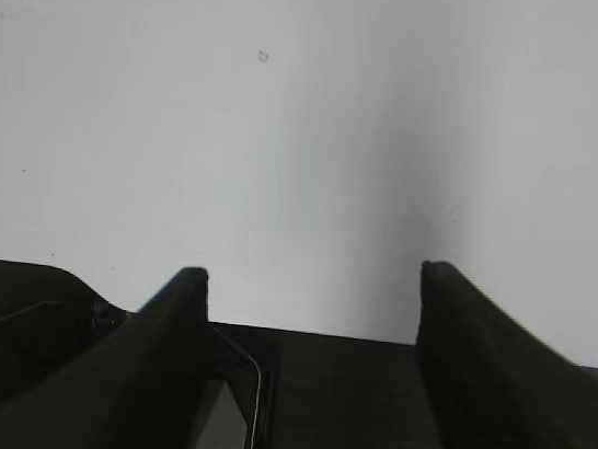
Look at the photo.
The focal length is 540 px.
**How far away does the surface at (308, 117) sit from the point where this was shot? Use a full sentence.**
The camera's distance to the surface at (308, 117) comes out to 375mm.

**camera to the surface at (596, 64) distance pls
Use a full sentence.**
The z-distance from the camera to the surface at (596, 64) is 374mm.

**Camera distance of the surface at (526, 180)? Use a full sentence.**
The depth of the surface at (526, 180) is 373mm.

**Find the distance between the surface at (276, 106) and the camera. Use a full sentence.**
The distance from the camera to the surface at (276, 106) is 375mm.

**Find the depth of the surface at (163, 88). Use a full sentence.**
From the lens, the surface at (163, 88) is about 376mm away.

**The surface at (75, 277) — depth? Use a full sentence.**
The surface at (75, 277) is at a depth of 375mm.

